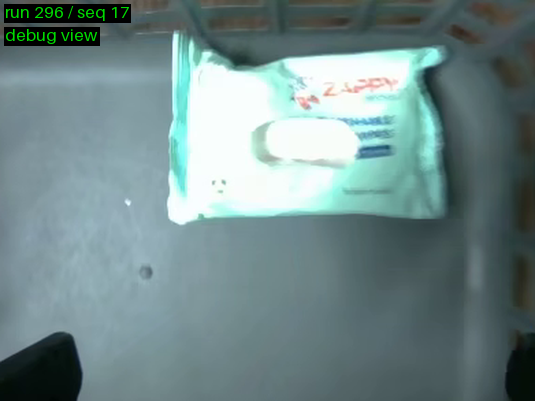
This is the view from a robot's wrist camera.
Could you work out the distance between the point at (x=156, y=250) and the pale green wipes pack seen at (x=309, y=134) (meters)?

0.100 m

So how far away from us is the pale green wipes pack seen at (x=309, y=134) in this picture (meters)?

0.190 m

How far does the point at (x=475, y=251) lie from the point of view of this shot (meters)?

0.215 m

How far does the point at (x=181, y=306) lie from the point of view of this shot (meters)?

0.232 m

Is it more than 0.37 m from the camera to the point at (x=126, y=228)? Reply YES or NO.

NO

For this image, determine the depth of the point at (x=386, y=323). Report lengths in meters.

0.224 m

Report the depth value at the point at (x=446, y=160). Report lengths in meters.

0.213 m

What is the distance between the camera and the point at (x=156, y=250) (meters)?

0.230 m

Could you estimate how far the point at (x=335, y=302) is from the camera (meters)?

0.225 m

